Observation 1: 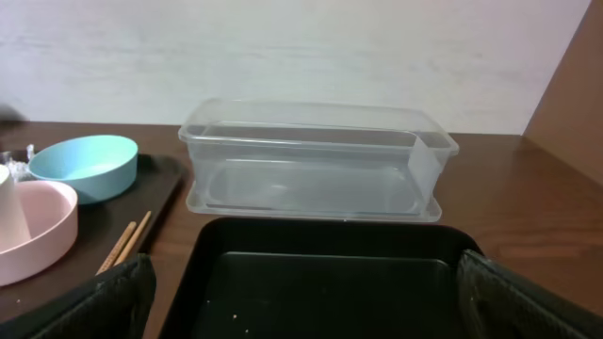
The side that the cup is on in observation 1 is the left.
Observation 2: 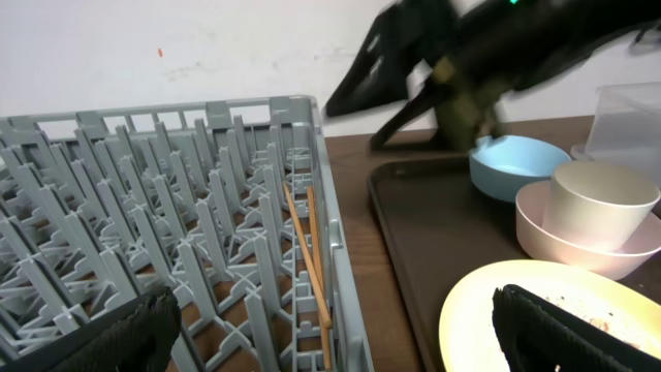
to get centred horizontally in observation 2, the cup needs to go left.
